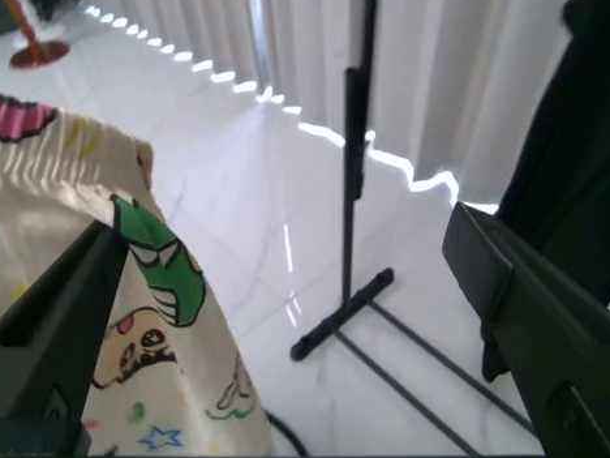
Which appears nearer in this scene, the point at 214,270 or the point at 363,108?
the point at 363,108

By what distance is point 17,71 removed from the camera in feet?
8.034

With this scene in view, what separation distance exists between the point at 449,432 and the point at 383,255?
54.3 centimetres

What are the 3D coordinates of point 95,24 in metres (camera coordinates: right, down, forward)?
(-1.436, -1.412, 2.715)

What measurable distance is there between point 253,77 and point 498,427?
1.664 metres

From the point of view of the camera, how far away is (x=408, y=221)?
1471 millimetres

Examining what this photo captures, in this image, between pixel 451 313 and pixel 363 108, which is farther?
pixel 451 313

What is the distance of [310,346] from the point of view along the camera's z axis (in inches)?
46.08

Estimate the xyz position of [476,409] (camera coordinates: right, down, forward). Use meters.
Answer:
(0.418, 0.443, 1.076)

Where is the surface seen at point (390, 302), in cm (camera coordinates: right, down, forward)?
(25.0, 21.7, 128.2)

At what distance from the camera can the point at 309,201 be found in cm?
155.3

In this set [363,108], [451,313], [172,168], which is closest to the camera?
[363,108]

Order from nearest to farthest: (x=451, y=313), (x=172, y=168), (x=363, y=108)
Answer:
(x=363, y=108), (x=451, y=313), (x=172, y=168)

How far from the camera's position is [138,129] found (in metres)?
1.923

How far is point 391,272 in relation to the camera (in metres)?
1.321

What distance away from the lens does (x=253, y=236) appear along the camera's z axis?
146.4 centimetres

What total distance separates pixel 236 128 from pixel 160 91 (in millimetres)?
573

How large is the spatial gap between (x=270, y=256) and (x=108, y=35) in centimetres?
215.0

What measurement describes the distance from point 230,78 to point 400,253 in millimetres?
1297

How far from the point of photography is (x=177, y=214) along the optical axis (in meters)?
1.551

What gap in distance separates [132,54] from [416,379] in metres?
2.357

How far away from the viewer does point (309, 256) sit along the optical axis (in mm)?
1401
